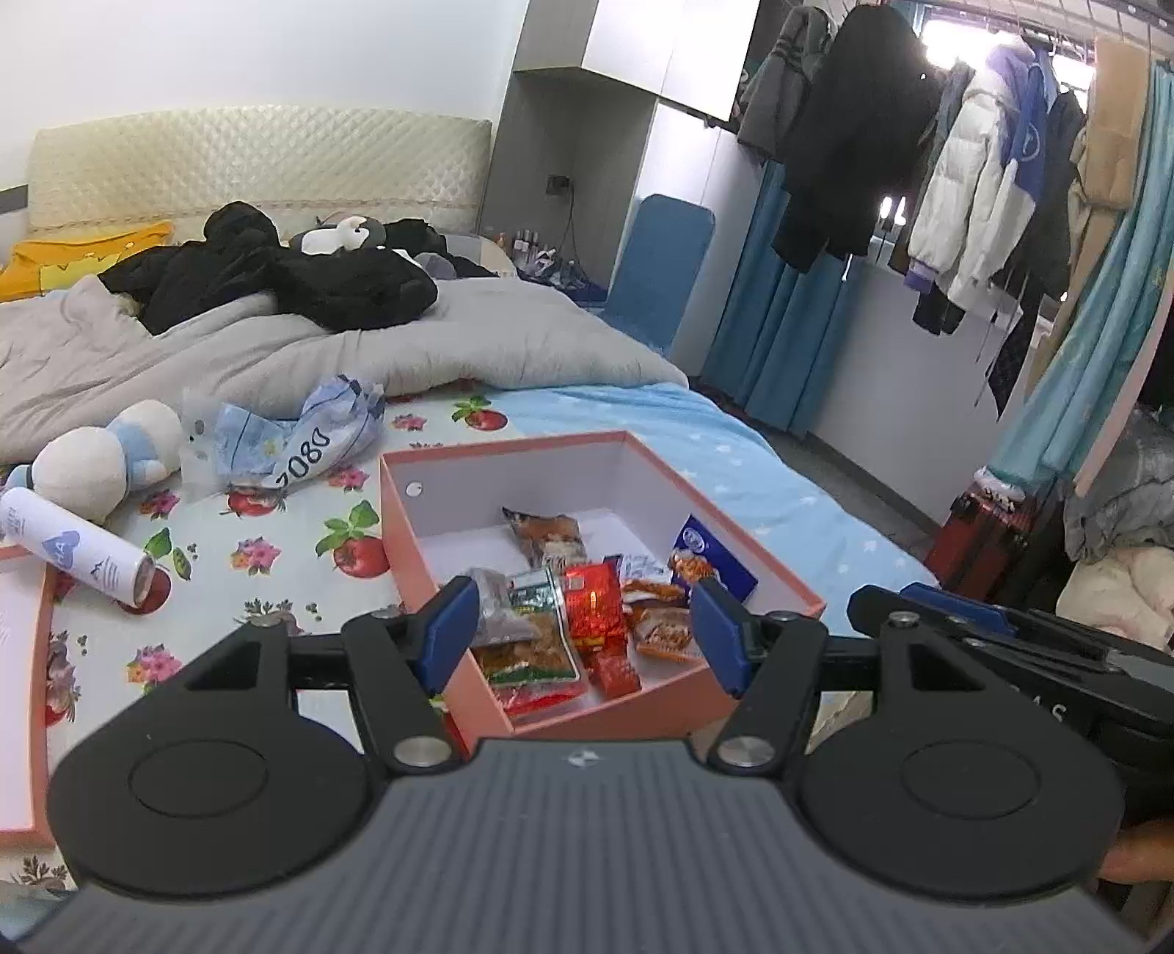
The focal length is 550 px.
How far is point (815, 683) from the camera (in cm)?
7.6
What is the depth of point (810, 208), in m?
1.32
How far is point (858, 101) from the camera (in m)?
1.08
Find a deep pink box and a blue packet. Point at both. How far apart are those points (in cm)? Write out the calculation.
Deep pink box: pixel (442, 498), depth ≈ 59.7 cm
Blue packet: pixel (698, 558), depth ≈ 57.2 cm
Gap in the image plane ≈ 28.7 cm
Depth gap = 59.7 − 57.2 = 2.5 cm
Straight-line distance = √(gap in the image plane² + depth gap²) = √(28.7² + 2.5²) = 28.8 cm
